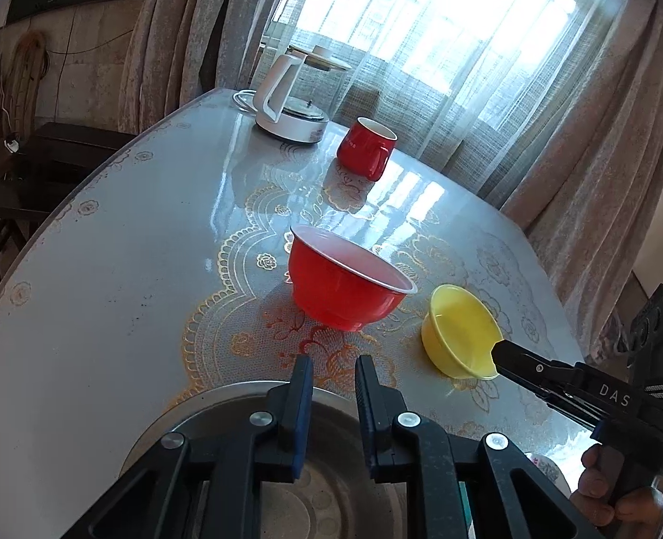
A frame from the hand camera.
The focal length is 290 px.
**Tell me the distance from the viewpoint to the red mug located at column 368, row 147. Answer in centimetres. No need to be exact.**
about 46 cm

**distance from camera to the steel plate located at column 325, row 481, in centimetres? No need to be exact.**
about 16 cm

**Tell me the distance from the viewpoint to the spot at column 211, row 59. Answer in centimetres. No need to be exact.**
about 65 cm

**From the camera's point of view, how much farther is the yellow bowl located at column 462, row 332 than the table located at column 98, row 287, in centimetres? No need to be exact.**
about 14 cm

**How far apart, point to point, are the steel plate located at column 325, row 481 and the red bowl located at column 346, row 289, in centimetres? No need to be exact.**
about 14 cm

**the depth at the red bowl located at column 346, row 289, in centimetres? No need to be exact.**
about 21 cm

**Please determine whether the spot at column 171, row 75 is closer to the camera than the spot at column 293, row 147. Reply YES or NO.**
NO

